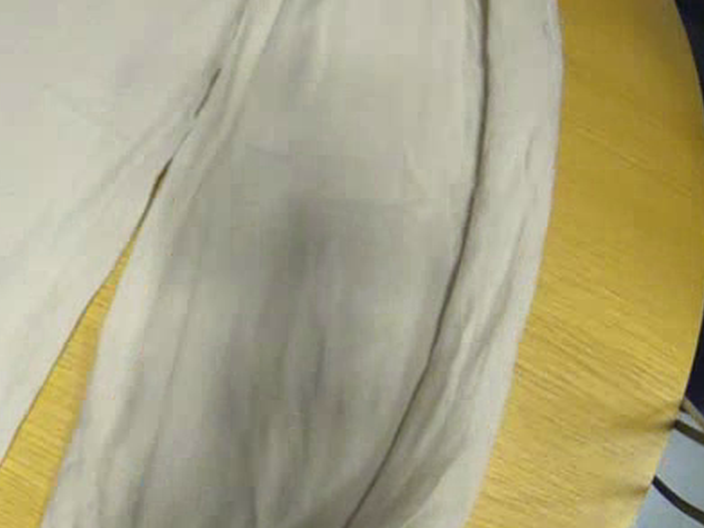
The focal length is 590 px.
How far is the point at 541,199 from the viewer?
261 mm

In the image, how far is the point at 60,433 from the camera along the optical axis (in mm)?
213

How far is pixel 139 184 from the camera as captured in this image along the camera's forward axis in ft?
0.82

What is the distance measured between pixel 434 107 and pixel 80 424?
0.23 metres

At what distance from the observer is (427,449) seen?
224mm

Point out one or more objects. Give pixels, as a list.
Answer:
- round wooden table [609,220]

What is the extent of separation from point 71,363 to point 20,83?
0.19 metres

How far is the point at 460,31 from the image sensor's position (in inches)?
11.51

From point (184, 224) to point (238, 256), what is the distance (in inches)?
1.16

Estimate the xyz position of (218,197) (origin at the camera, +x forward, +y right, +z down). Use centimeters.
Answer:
(24.9, -5.7, -3.3)

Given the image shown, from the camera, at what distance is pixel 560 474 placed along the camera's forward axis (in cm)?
23.4

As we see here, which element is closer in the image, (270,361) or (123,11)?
(270,361)

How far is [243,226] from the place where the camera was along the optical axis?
0.25 metres

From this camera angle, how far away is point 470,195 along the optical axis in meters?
0.26

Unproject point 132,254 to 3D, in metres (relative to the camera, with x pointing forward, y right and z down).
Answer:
(0.237, -0.095, -0.005)

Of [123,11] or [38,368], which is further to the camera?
[123,11]

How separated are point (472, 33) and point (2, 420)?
328 mm
